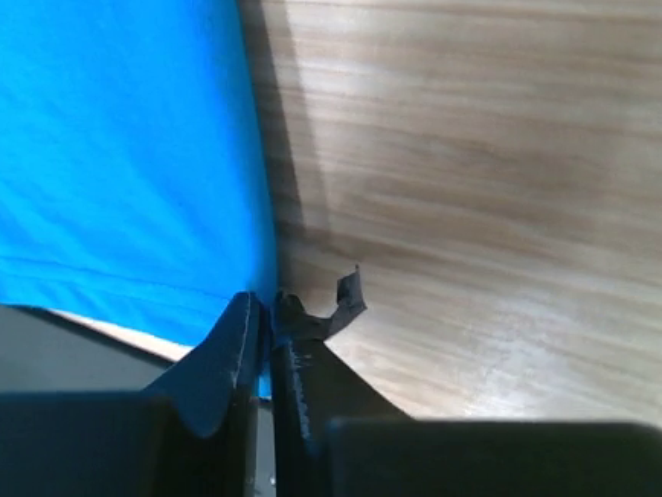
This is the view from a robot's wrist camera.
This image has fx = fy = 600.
Can you measure the surface at column 70, row 211 to the surface at column 215, row 253? Reply in plain English.
The surface at column 215, row 253 lies at a distance from the surface at column 70, row 211 of about 2.0 inches.

Find the depth of the surface at column 234, row 226. Reply in plain English.
From the viewpoint of this photo, the surface at column 234, row 226 is 5.5 inches away.

What distance separates the surface at column 215, row 253 from the camera? Reply in plain English.
In this image, the depth of the surface at column 215, row 253 is roughly 5.9 inches.

How far is the surface at column 557, row 107 to the surface at column 661, row 32? Reply in plain English.
From the surface at column 557, row 107 to the surface at column 661, row 32 it is 0.7 inches.

